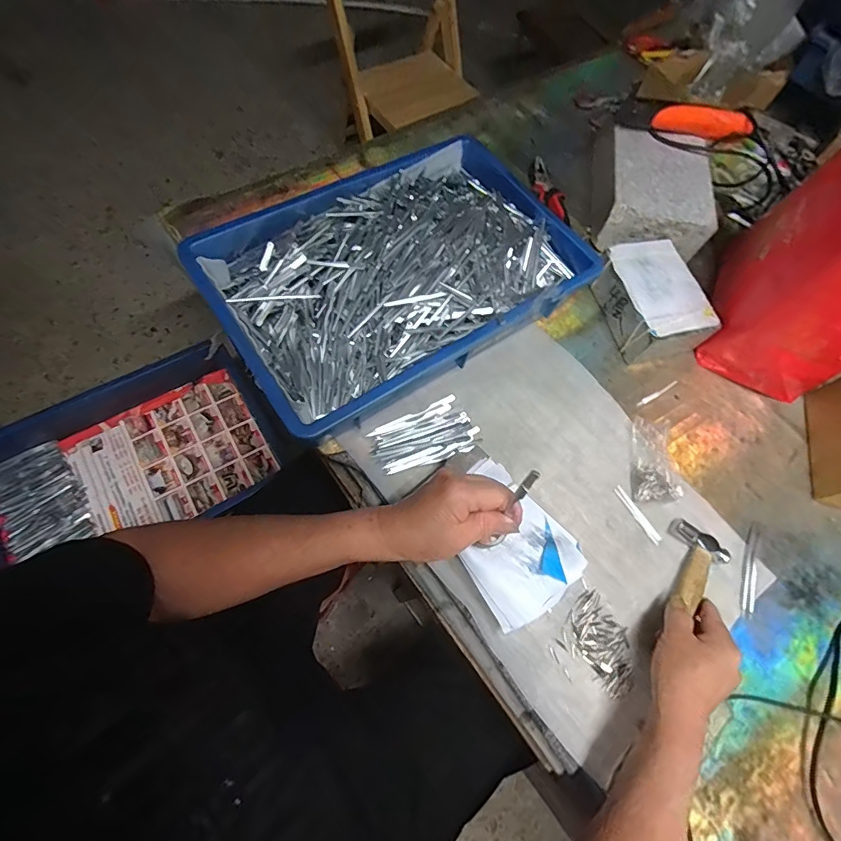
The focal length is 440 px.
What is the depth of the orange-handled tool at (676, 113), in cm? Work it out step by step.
Edge pixels: (620, 105), (752, 134)
True size parallel to the image plane: about 19.5 cm
Size in the image = sqrt((752 - 620)^2 + (134 - 105)^2) = 135 px
Distance = focal length * true size / size in the image = 440 * 19.5 / 135 = 63.6 cm
